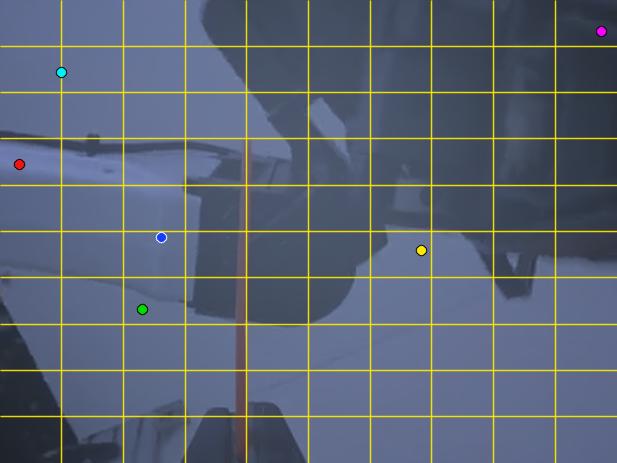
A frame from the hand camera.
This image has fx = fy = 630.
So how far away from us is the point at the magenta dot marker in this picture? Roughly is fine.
132 mm
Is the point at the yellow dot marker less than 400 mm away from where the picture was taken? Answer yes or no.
no
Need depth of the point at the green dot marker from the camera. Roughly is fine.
823 mm
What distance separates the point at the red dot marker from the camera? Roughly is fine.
255 mm
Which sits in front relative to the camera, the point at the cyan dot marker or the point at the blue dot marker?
the point at the blue dot marker
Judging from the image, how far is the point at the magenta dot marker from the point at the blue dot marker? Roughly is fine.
174 mm
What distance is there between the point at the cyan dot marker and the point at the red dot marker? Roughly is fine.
551 mm
